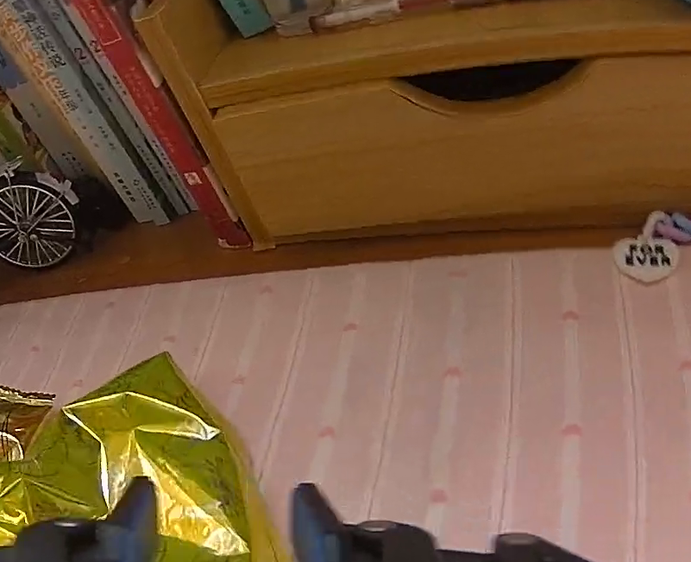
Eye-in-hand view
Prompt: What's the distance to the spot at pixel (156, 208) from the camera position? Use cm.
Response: Approx. 35.7 centimeters.

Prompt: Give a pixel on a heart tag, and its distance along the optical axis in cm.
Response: (645, 259), 23.6 centimeters

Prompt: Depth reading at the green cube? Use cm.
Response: Not in frame.

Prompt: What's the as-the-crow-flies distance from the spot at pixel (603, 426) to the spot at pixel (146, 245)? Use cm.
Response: Approx. 26.3 centimeters.

